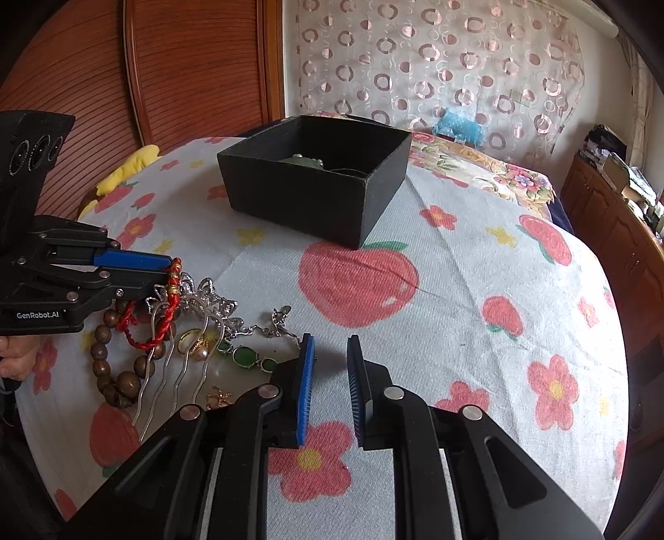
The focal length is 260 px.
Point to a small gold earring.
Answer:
[218, 396]

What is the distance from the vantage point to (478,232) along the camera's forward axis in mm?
200

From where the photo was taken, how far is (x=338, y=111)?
1837mm

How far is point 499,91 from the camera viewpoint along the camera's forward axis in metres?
1.151

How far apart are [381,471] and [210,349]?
110 mm

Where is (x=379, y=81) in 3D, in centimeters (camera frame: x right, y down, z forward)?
(37.9, -153.3, 150.9)

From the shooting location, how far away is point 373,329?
142 mm

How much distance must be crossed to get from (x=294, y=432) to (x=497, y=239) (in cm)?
22.5

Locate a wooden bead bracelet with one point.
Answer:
(110, 365)

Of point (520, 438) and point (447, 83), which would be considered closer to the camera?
point (520, 438)

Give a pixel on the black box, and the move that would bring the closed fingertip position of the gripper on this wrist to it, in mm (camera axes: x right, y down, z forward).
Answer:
(315, 187), offset (-11, -96, 27)

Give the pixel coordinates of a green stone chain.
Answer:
(242, 357)

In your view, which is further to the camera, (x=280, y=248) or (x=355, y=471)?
(x=280, y=248)

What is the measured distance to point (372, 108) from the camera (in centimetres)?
170.9

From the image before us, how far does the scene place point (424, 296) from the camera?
0.156 m

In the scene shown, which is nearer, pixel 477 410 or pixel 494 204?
pixel 477 410

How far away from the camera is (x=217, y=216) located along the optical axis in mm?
212

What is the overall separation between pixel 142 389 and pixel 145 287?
0.060 m

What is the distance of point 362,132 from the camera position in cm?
22.9

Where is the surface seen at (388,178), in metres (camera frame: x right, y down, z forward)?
(0.044, -0.077, 0.180)

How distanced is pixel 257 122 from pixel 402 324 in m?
1.379
